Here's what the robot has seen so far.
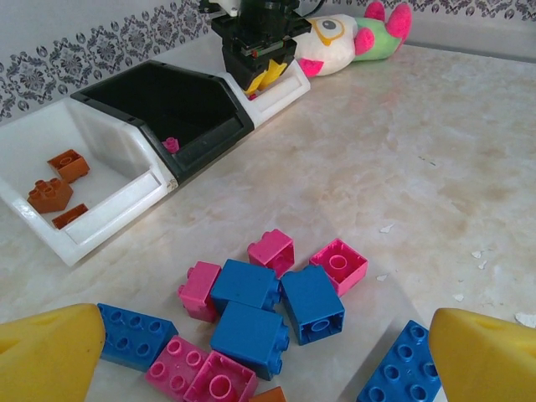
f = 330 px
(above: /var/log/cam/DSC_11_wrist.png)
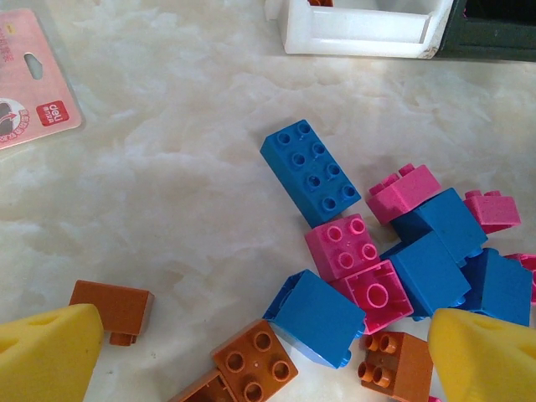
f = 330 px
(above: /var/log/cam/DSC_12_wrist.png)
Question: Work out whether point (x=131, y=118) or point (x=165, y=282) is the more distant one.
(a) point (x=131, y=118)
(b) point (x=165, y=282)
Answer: a

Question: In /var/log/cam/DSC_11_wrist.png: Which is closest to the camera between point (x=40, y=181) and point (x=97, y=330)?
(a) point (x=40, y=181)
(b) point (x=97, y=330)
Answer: b

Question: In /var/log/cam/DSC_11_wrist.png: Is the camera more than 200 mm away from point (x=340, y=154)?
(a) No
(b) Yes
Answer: b

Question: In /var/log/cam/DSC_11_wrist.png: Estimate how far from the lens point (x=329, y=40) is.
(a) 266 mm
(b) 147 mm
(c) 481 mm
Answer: c

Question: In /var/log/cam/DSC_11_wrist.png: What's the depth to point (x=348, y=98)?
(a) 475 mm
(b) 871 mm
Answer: a

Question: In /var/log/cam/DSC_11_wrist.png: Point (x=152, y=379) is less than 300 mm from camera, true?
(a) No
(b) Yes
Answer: b

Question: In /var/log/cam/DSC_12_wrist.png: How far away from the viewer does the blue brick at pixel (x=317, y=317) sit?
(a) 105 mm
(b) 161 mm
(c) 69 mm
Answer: b

